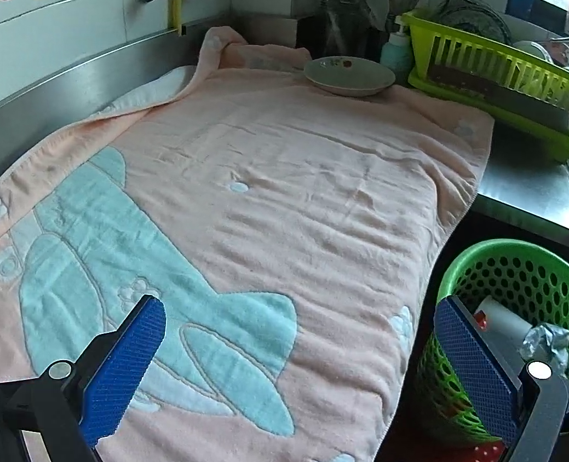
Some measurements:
From the camera's viewpoint, the farther of the pink towel at pixel column 242, row 206 and the plate at pixel column 349, row 76 is the plate.
The basket at pixel column 543, row 282 is at a depth of 374 mm.
Depth-wise, of the spot at pixel column 344, row 104 and the spot at pixel column 346, row 236, the nearer is the spot at pixel column 346, row 236.
Between the spot at pixel column 208, row 349 and the spot at pixel column 203, row 80, the object deeper in the scene is the spot at pixel column 203, row 80.
Given the spot at pixel column 201, row 456 and the spot at pixel column 430, row 359, the farther one from the lens is the spot at pixel column 430, row 359.
